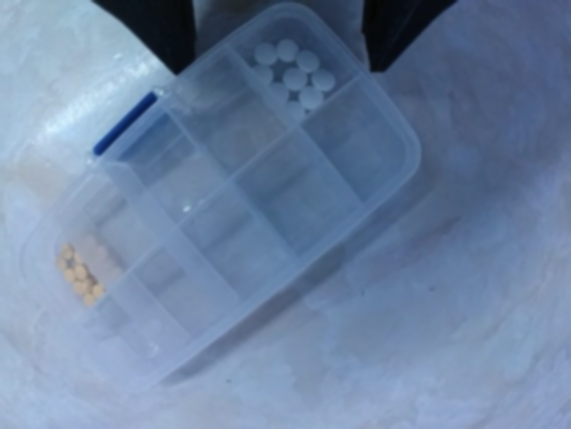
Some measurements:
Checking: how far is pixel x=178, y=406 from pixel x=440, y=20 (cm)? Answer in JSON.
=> {"estimate_cm": 20}
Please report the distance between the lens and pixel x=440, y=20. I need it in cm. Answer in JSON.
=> {"estimate_cm": 10}
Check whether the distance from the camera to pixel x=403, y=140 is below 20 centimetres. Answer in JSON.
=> {"estimate": true}
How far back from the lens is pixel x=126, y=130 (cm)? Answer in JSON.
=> {"estimate_cm": 10}
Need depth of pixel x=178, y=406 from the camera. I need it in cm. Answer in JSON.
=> {"estimate_cm": 11}
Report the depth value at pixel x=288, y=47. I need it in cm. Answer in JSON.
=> {"estimate_cm": 10}
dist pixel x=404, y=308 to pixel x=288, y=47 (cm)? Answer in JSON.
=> {"estimate_cm": 11}
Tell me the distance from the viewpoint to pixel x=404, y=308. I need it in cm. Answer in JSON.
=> {"estimate_cm": 12}
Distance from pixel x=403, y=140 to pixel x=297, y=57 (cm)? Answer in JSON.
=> {"estimate_cm": 5}
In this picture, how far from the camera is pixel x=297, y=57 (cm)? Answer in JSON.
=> {"estimate_cm": 10}
